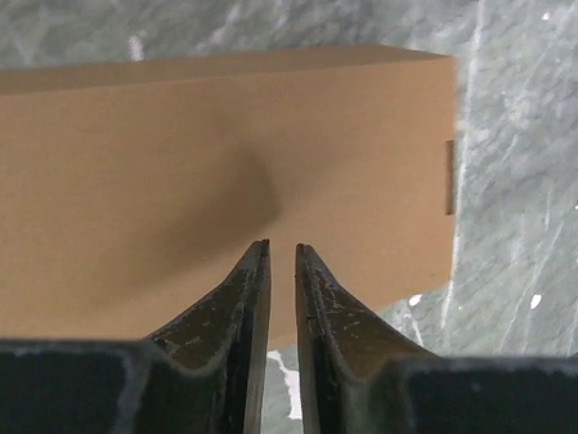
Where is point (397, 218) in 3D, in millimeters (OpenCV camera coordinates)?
(41, 0, 191)

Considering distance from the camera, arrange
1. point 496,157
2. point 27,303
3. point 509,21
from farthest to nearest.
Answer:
point 496,157
point 509,21
point 27,303

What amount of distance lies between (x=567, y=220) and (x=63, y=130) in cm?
31.3

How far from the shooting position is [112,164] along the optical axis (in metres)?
0.141

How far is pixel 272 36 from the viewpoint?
8.11 inches

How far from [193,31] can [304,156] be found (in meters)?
0.071

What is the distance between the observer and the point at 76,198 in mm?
140

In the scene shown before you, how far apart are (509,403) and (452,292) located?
10.90 inches

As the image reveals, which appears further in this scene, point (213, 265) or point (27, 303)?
point (213, 265)

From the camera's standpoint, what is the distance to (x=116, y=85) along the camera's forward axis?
13.7 centimetres

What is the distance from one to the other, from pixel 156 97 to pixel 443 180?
0.114 m

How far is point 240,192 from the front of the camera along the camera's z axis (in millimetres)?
161

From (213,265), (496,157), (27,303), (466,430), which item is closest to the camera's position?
(466,430)

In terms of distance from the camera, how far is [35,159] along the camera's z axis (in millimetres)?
133

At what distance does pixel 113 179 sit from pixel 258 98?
0.049 m

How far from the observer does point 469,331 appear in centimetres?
31.9

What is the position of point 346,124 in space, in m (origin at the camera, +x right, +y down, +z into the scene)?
(0.020, -0.032, 0.170)

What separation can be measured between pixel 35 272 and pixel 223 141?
0.214 feet

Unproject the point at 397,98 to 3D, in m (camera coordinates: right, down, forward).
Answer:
(0.038, -0.042, 0.176)

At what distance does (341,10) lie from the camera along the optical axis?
8.48 inches

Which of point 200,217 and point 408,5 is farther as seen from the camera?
point 408,5

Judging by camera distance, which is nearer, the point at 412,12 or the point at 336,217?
the point at 336,217

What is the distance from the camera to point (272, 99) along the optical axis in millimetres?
156
